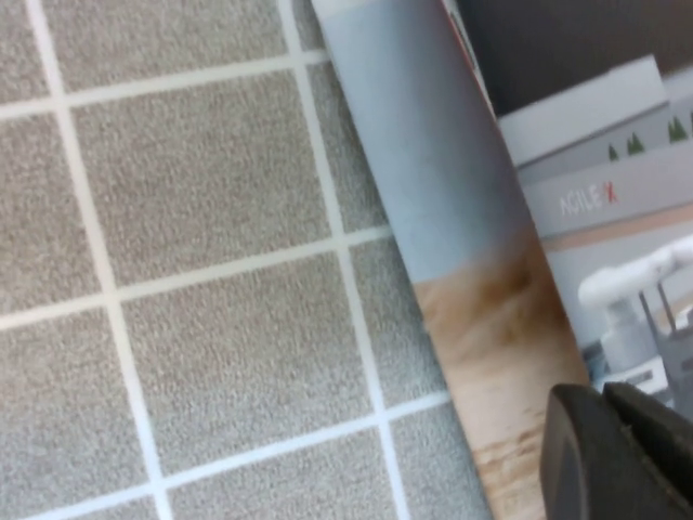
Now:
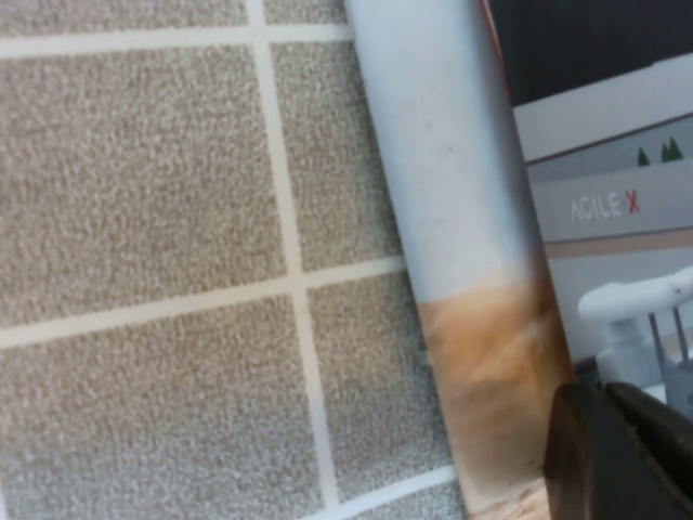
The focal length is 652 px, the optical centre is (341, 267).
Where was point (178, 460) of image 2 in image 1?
[263, 375]
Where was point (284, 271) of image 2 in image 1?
[329, 233]
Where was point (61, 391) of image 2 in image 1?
[179, 325]
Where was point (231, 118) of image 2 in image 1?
[281, 123]
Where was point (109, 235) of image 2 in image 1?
[204, 214]
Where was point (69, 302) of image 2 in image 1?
[181, 263]
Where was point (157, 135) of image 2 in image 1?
[231, 141]
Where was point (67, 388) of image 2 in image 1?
[183, 323]
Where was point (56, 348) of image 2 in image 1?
[174, 295]
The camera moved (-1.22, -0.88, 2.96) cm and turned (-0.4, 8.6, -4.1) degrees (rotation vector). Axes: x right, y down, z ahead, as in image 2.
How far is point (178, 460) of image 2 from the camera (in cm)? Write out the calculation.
In image 1: (263, 375)
Lens distortion: small
Corrected for the turn = (263, 375) rotated by (0.4, -8.6, 4.1) degrees = (154, 364)
Disparity in y = 364 − 460 = -96 px
Pixels from centre = 364 − 267 = 97 px
Depth = (focal length × move down − pixels from centre × move ahead) ÷ disparity = (652 × (-0.88) − 97 × 2.96) ÷ (-96) = (-573.76 − 287.12) ÷ (-96) = -860.88 ÷ (-96) = 9.0 cm
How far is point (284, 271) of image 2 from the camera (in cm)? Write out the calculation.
In image 1: (329, 233)
Lens distortion: small
Corrected for the turn = (329, 233) rotated by (0.4, -8.6, 4.1) degrees = (233, 224)
Disparity in x = 233 − 284 = -51 px
Pixels from centre = 233 − 341 = -108 px
Depth = (focal length × move right − pixels from centre × move ahead) ÷ disparity = (652 × (-1.22) − (-108) × 2.96) ÷ (-51) = (-795.44 − (-319.68)) ÷ (-51) = -475.76 ÷ (-51) = 9.3 cm
